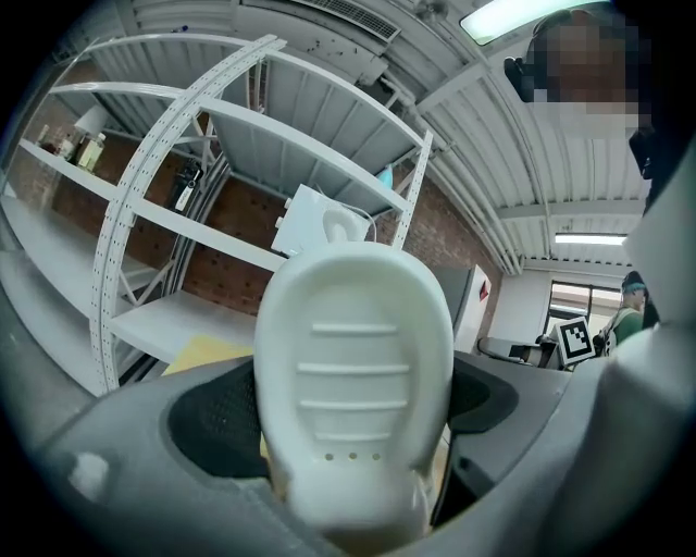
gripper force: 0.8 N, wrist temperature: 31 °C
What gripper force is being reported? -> 0.8 N
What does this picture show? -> It shows a wide-angle view of a gripper with a white plastic dish in a room with metal shelving and a brick wall.
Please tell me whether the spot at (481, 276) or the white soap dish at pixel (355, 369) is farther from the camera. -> spot at (481, 276)
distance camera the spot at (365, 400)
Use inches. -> 2.8
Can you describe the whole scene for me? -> A white, ridged plastic dish is held up close to the camera, between the dark-padded jaws of a grey gripper. Behind it are tall white metal shelves against a brick wall, with a few bottles and other items on them. A person with a blurred face is at the upper right, and another person in green is in the background near a window.
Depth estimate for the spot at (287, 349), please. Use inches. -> 3.0
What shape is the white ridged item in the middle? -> It is an elongated oval with a rounded top and a raised rim.
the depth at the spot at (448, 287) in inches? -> 47.5
